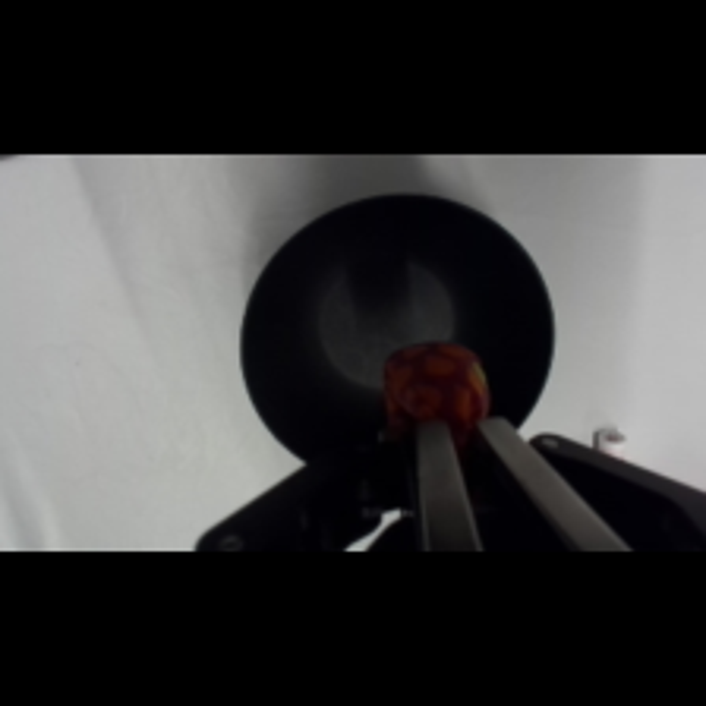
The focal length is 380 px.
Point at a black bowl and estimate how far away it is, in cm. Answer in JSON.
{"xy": [370, 282], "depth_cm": 25.5}
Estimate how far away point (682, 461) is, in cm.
31.1
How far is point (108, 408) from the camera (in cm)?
28.9
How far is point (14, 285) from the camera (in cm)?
25.6
